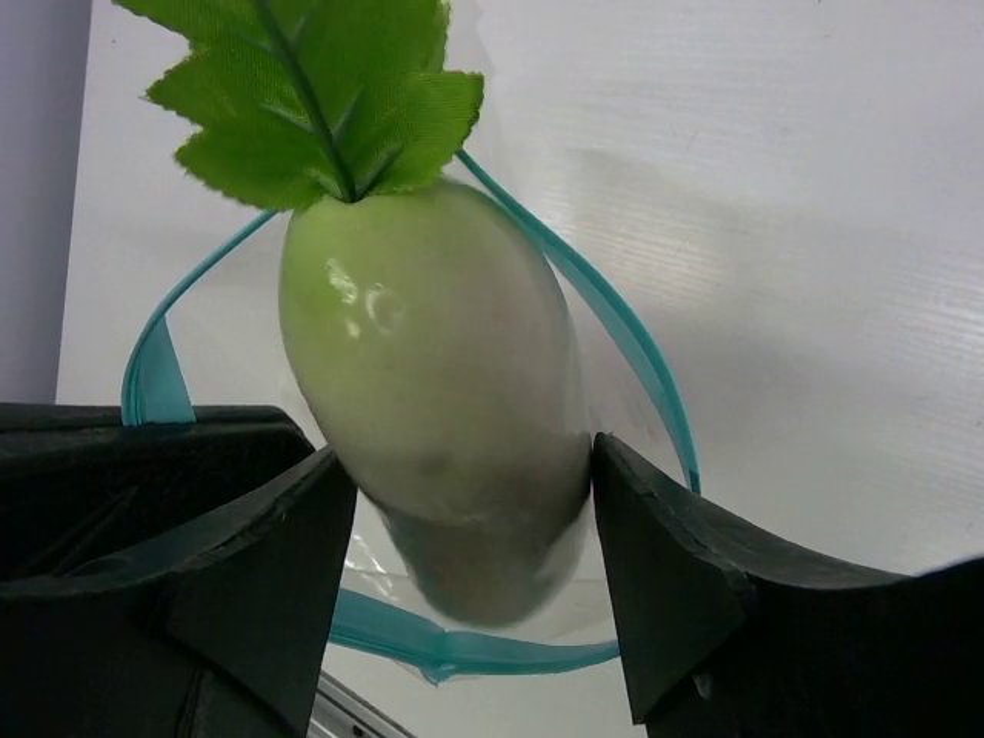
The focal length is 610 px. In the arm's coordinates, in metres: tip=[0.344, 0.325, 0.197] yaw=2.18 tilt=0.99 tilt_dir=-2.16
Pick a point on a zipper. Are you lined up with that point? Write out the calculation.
Zipper: pixel (632, 339)
Going straight down, the gripper lands at: (473, 452)
Error right in the image ≈ -0.008 m (measured parallel to the ground, though from here the point appears right of the landing spot)
Error up in the image ≈ 0.038 m
Image right, in the arm's axes = (cos(yaw), sin(yaw)) = (cos(2.18), sin(2.18)) = (-0.572, 0.820)
Image up, in the arm's axes = (-sin(yaw), cos(yaw)) = (-0.820, -0.572)
Move = error right × image right + error up × image up = -0.008 × (-0.572, 0.820) + 0.038 × (-0.820, -0.572) = (-0.027, -0.028) m
Goal = tip + move = (0.344, 0.325) + (-0.027, -0.028) = (0.317, 0.297) m
Length of the move = √((-0.027)² + (-0.028)²) = 0.039 m
Lined up (within 0.02 m)? 0.039 ≥ 0.02, so no
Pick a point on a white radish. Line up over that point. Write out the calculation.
White radish: pixel (431, 354)
Going straight down, the gripper lands at: (473, 452)
Error right in the image ≈ 0.018 m (measured parallel to the ground, though from here the point appears left of the landing spot)
Error up in the image ≈ 0.022 m
Image right, in the arm's axes = (cos(yaw), sin(yaw)) = (cos(2.18), sin(2.18)) = (-0.572, 0.820)
Image up, in the arm's axes = (-sin(yaw), cos(yaw)) = (-0.820, -0.572)
Move = error right × image right + error up × image up = 0.018 × (-0.572, 0.820) + 0.022 × (-0.820, -0.572) = (-0.028, 0.002) m
Goal = tip + move = (0.344, 0.325) + (-0.028, 0.002) = (0.316, 0.327) m
Length of the move = √((-0.028)² + 0.002²) = 0.028 m
Already lined up (within 0.02 m)? 0.028 ≥ 0.02, so no
